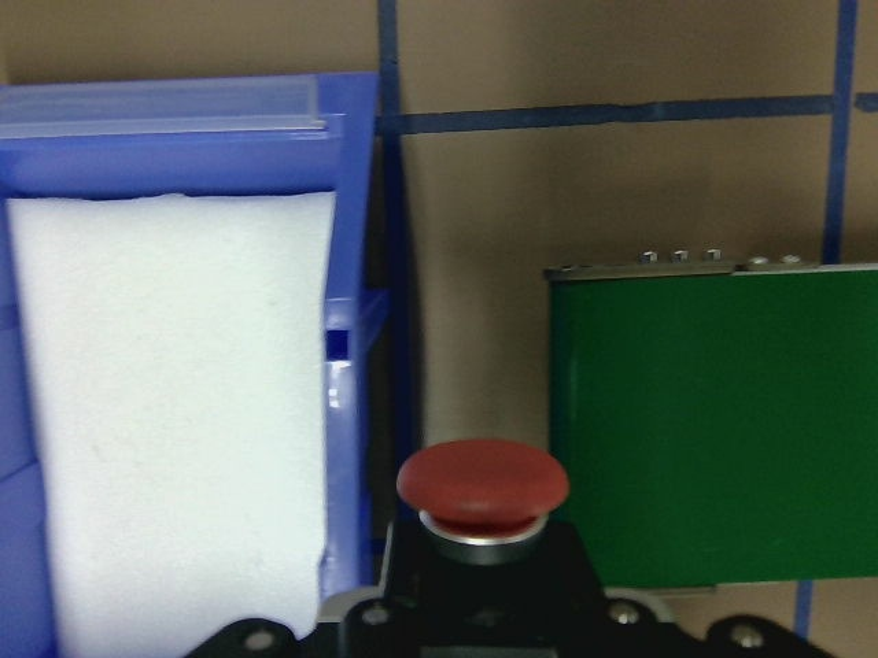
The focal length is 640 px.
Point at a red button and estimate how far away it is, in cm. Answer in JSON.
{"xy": [480, 487], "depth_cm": 14.3}
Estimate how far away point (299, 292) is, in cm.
32.2
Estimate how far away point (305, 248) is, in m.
0.318
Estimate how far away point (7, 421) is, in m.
0.315
